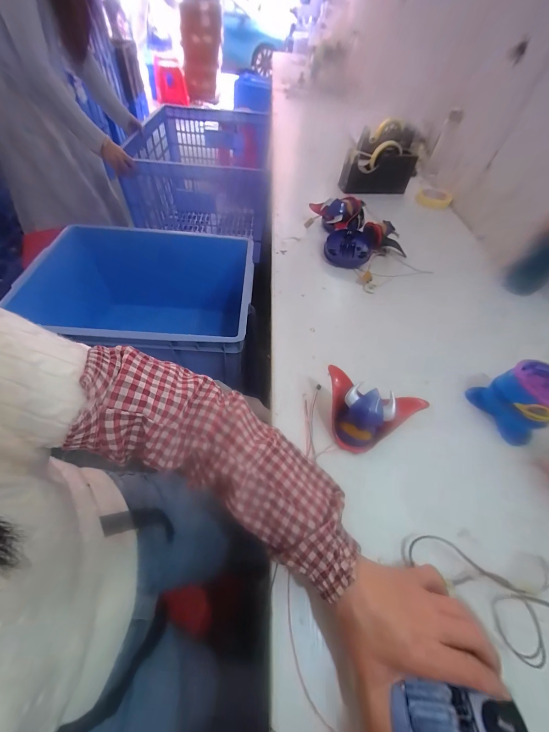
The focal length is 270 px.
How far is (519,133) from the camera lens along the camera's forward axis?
684 millimetres

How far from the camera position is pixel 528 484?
1.267 ft

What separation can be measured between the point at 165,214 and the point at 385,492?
1.33 meters

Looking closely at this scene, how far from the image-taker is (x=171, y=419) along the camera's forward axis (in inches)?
9.45

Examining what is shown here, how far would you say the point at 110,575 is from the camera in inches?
11.41

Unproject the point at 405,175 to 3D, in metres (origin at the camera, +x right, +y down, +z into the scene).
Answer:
(0.379, -0.559, 0.814)

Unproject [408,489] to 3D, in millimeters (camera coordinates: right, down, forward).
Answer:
(224, 208, 470)

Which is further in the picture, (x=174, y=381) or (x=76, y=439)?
(x=174, y=381)

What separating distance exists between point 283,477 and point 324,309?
15.71 inches

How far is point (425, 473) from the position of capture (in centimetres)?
46.6

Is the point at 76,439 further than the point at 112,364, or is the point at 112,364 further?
the point at 112,364

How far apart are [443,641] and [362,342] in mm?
455

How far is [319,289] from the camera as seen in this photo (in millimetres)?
583

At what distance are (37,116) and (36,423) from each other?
1.35 metres

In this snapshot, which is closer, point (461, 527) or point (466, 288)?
point (461, 527)

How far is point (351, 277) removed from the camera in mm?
596

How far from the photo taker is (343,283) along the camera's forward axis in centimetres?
59.2

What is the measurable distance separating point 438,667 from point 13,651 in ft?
1.05

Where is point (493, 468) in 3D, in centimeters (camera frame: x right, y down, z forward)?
(32.0, 15.1, 41.6)

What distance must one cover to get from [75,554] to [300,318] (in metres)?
0.48

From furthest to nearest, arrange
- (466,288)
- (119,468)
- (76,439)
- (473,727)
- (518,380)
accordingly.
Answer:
(466,288)
(119,468)
(518,380)
(473,727)
(76,439)

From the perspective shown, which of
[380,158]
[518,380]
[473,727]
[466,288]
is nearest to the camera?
[473,727]

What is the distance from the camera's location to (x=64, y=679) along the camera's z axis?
0.732 ft
